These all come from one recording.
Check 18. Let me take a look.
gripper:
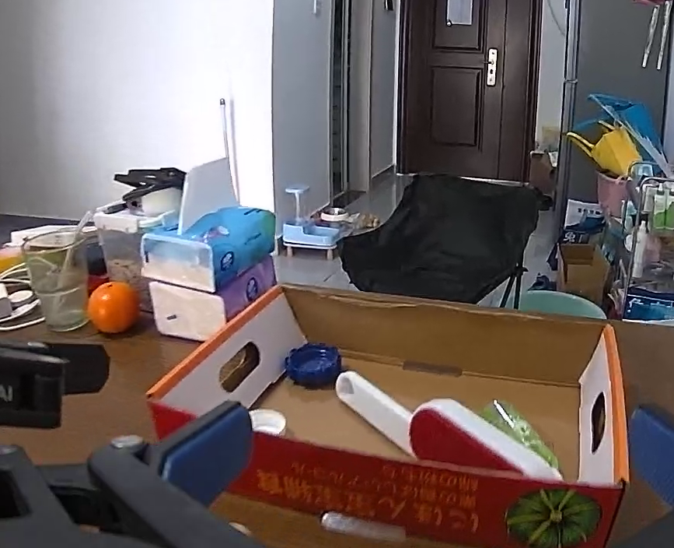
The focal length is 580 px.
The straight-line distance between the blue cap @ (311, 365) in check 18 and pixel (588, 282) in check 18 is 2.0 m.
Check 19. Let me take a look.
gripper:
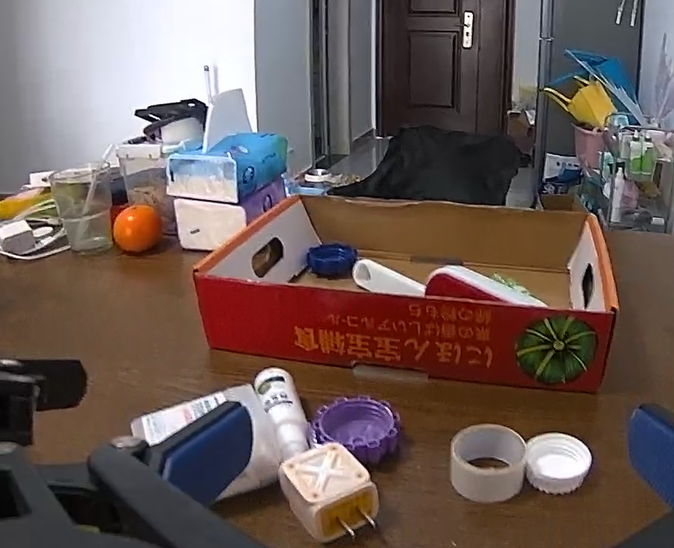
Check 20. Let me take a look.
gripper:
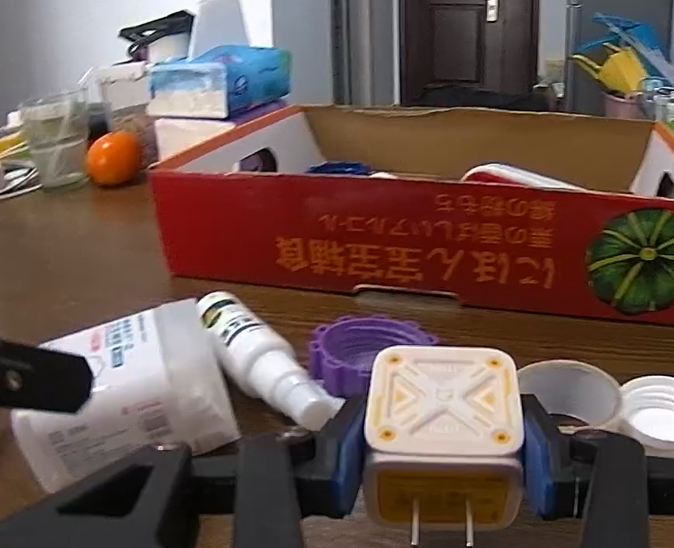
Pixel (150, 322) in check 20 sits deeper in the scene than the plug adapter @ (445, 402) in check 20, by 0.1 m.
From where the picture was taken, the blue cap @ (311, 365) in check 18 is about 0.5 m away.
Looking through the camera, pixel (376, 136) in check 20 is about 0.5 m away.
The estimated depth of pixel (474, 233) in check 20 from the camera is 0.3 m.
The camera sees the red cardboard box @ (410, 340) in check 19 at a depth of 0.4 m.
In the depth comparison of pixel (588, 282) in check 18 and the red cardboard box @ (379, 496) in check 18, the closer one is the red cardboard box @ (379, 496) in check 18.
